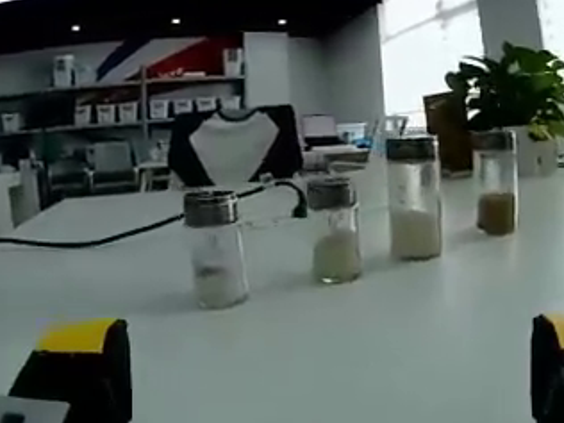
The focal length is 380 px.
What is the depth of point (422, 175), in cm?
35.7
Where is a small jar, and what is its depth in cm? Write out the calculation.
Pixel: (414, 165)
Opposite edges: (390, 199), (440, 197)
Size in the image = sqrt((440 - 390)^2 + (199 - 197)^2) = 50 px
Actual size ≈ 5.0 cm
Depth = focal length * actual size / size in the image = 380 * 5.0 / 50 = 38.0 cm
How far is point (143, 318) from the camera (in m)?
0.246
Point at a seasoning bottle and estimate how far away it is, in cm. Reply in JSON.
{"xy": [331, 195], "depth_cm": 31.8}
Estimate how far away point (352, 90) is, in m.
5.209
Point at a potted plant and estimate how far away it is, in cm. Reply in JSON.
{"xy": [518, 90], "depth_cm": 91.2}
